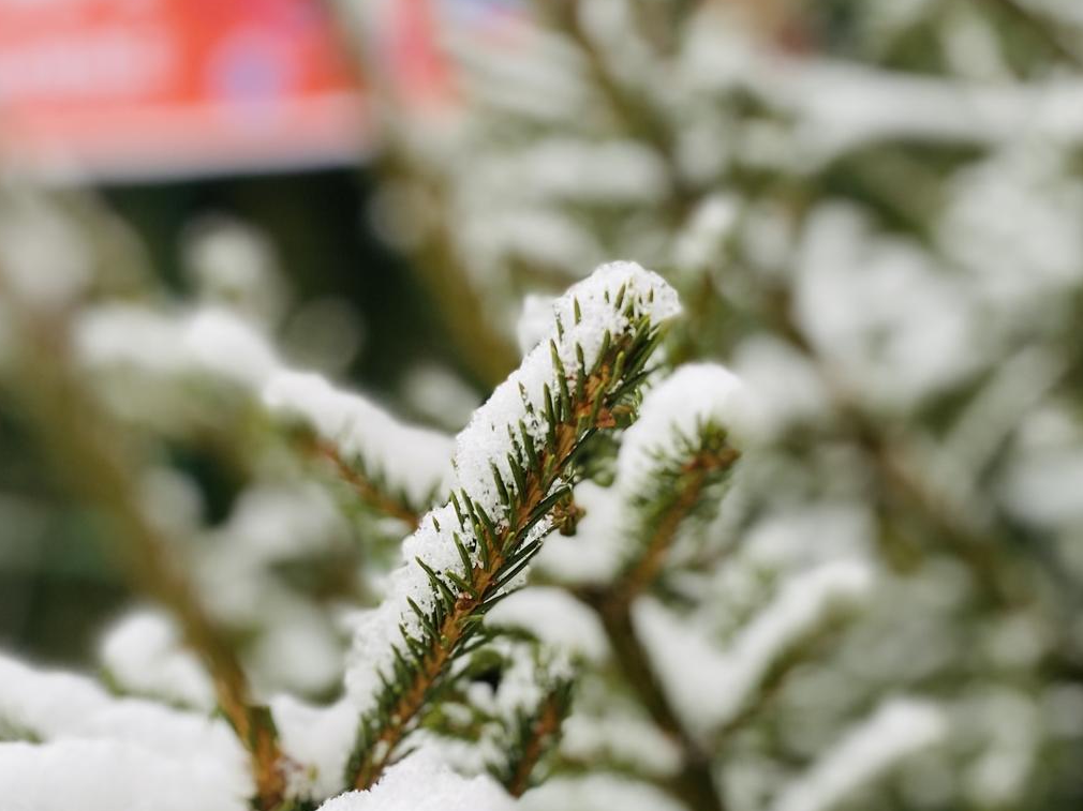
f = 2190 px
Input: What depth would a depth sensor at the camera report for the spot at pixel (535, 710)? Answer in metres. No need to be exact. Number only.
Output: 0.35
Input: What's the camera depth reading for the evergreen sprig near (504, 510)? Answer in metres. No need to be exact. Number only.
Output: 0.29
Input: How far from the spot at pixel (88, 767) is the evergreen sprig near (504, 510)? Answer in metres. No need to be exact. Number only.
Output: 0.08
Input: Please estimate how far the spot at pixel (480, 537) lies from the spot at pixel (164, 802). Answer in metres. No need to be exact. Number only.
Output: 0.07
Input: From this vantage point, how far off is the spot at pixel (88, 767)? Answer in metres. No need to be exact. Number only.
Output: 0.32
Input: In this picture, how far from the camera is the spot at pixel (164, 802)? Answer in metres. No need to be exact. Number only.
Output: 0.32
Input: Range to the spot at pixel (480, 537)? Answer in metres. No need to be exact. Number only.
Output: 0.29
